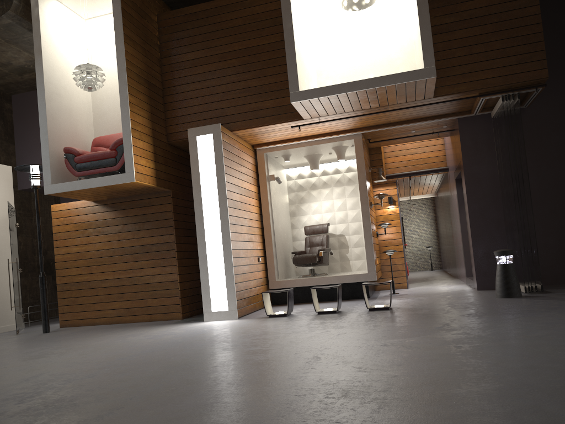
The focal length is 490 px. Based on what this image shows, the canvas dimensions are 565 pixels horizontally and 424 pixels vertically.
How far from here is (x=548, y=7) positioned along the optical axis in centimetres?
829

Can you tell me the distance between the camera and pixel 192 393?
10.8ft

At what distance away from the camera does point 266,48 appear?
806 centimetres

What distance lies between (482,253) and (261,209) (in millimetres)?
4070

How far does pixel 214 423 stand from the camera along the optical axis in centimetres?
261

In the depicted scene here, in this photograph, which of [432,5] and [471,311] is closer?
[471,311]

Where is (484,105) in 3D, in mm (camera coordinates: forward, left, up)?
(7815, -3225, 2098)

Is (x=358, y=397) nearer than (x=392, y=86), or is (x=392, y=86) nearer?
(x=358, y=397)

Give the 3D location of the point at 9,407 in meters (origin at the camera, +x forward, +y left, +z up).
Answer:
(3.39, 1.90, -1.19)

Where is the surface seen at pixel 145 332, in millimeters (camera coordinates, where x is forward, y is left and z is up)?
(6984, 1960, -1374)

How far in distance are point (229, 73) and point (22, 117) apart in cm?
550

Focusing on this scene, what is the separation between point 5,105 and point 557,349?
11389 mm

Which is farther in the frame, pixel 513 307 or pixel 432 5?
pixel 432 5

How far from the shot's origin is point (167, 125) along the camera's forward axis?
334 inches

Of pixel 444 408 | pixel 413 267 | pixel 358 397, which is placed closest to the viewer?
pixel 444 408

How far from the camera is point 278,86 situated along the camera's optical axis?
26.2 feet

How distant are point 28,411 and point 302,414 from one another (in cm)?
190

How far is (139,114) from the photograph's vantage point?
301 inches

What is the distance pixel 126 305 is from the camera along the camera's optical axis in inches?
338

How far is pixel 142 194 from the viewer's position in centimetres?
852

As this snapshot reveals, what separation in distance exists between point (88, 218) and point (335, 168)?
16.9ft

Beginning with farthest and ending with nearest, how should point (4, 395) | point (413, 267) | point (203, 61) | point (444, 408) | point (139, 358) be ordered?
point (413, 267), point (203, 61), point (139, 358), point (4, 395), point (444, 408)

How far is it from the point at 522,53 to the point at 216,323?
235 inches
